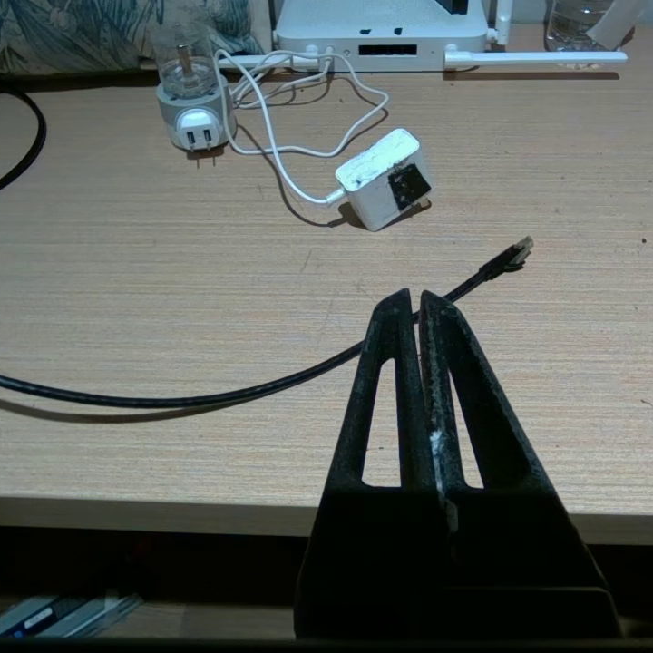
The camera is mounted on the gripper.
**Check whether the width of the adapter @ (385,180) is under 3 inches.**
Yes

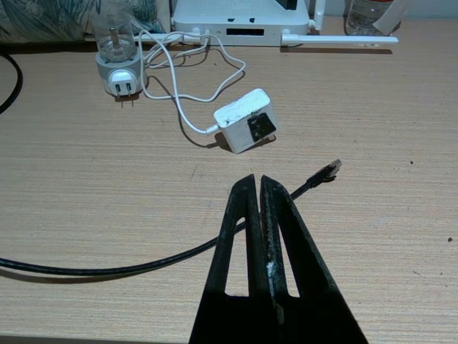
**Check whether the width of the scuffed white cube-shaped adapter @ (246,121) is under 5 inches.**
Yes

